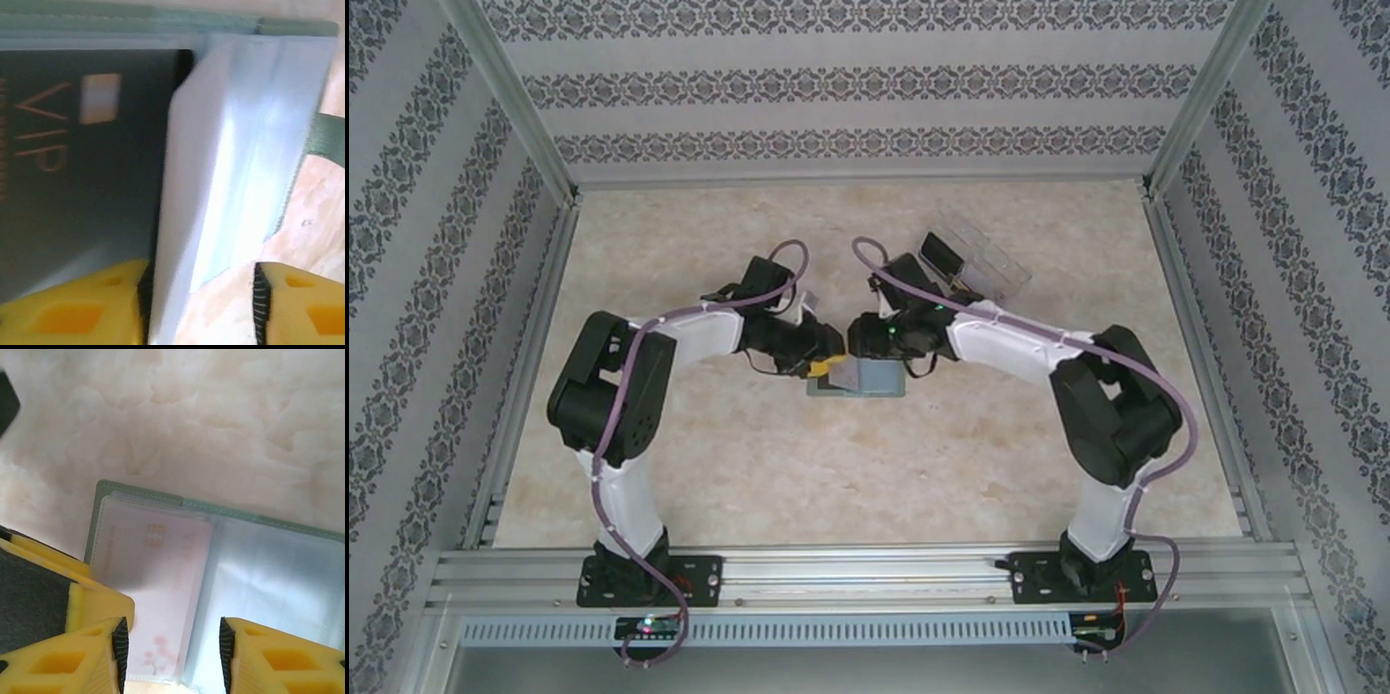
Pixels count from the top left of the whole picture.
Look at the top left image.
**Where's the dark card marked VIP located at <59, 182> relative to the claw, left or right?**
Left

**How far away does the dark card marked VIP located at <59, 182> sit from the point where this was shot?**
3.5 in

